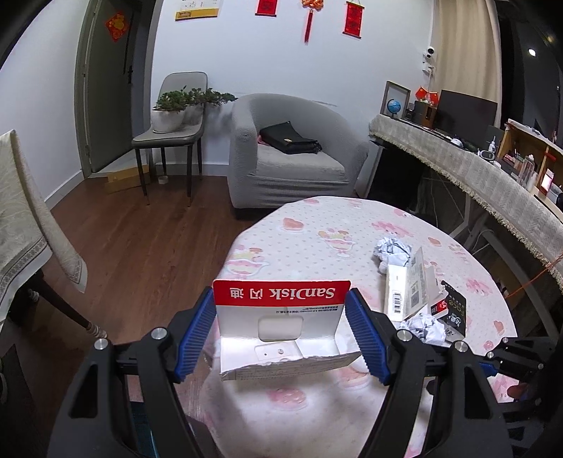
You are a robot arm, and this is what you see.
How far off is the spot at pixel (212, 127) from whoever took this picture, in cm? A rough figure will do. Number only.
143
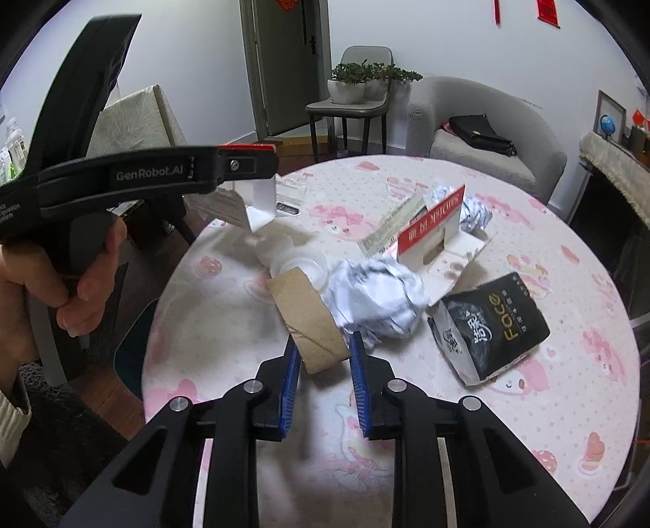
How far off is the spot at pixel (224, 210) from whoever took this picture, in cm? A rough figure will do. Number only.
16
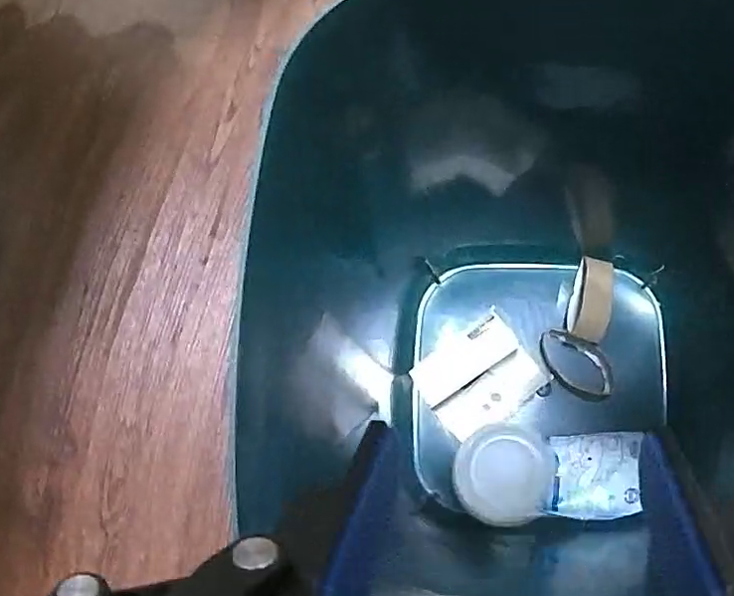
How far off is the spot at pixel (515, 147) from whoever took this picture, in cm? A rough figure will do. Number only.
28
